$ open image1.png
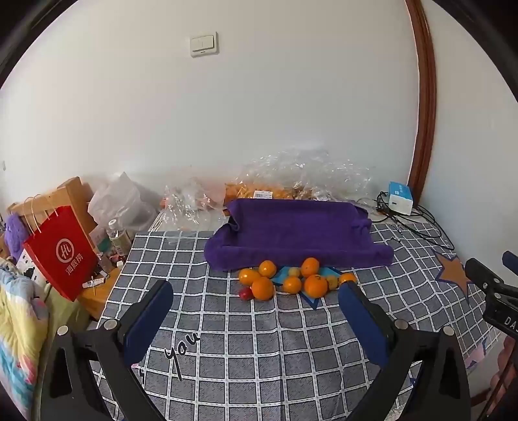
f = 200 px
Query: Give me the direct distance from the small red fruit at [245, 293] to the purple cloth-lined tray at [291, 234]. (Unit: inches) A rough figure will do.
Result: 8
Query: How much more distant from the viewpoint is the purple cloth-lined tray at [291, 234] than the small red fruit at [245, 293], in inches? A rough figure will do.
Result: 6
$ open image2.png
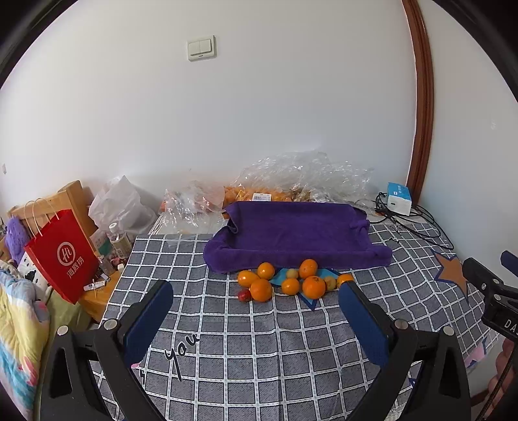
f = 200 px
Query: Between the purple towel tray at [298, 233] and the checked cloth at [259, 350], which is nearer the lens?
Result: checked cloth
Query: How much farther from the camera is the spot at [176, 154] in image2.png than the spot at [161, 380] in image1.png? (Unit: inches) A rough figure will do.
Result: 17
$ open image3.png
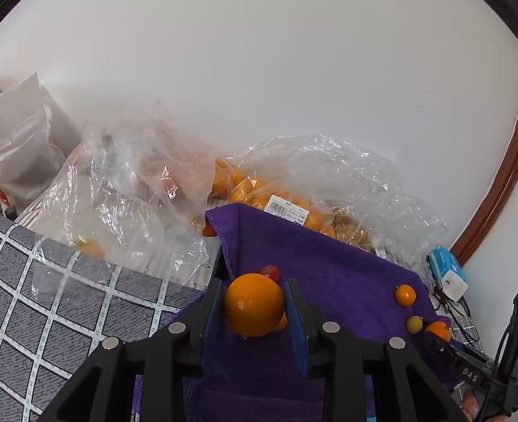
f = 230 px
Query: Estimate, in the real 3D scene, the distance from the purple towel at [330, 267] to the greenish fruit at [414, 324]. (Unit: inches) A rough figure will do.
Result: 6
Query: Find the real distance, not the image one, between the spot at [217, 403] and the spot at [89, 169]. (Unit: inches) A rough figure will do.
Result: 9
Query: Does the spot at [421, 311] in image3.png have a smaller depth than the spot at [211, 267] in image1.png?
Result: yes
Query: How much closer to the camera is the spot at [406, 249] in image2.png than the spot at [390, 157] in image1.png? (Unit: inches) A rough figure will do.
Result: 9
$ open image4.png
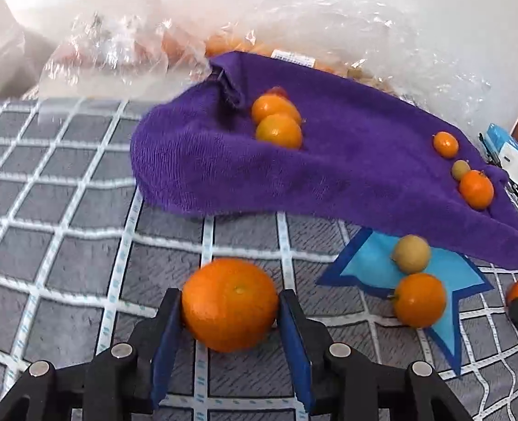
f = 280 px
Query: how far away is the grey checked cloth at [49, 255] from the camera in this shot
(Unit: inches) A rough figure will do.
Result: 5
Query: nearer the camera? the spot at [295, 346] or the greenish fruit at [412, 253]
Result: spot at [295, 346]
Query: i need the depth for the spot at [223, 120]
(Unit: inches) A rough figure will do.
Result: 8
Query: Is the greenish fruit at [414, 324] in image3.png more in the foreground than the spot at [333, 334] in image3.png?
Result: no
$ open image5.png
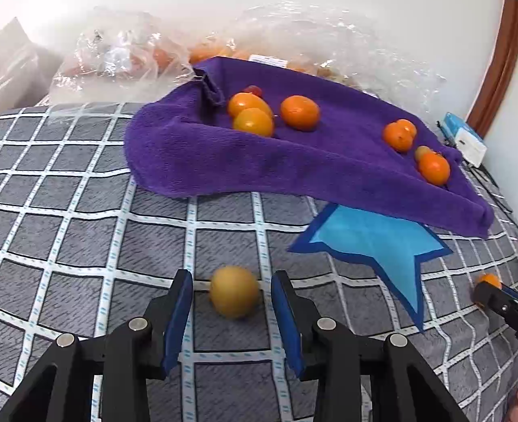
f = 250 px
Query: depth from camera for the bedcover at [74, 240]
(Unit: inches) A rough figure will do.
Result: 5
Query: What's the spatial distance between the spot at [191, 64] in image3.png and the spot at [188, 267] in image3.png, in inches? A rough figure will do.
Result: 12
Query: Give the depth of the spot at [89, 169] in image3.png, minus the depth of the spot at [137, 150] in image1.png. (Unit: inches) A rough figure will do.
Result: -17
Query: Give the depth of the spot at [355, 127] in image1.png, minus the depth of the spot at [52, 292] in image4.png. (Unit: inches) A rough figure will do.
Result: 18
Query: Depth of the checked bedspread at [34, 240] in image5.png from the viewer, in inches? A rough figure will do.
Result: 4
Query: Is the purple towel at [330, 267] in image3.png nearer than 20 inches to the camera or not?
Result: yes
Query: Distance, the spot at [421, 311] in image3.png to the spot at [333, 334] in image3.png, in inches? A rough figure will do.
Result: 12
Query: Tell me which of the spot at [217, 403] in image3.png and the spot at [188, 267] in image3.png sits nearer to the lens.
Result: spot at [217, 403] in image3.png
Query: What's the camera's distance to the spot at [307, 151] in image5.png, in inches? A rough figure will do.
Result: 6
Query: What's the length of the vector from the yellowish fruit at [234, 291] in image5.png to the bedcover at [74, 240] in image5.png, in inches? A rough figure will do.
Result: 4
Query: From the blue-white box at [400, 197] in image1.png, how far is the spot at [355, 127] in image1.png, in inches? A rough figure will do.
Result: 11
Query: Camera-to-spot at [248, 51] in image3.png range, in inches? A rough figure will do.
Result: 11
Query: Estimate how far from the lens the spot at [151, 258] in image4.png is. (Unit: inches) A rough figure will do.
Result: 5
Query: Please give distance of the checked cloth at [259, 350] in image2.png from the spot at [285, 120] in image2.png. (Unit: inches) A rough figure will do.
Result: 24
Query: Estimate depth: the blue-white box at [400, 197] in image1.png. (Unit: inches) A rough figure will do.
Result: 20
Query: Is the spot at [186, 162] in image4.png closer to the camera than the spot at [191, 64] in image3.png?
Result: yes
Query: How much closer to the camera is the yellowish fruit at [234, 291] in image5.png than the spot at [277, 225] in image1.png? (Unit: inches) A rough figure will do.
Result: 15
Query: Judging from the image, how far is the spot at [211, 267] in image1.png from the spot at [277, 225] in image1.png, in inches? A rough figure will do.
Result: 8
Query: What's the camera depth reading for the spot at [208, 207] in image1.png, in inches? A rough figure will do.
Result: 20
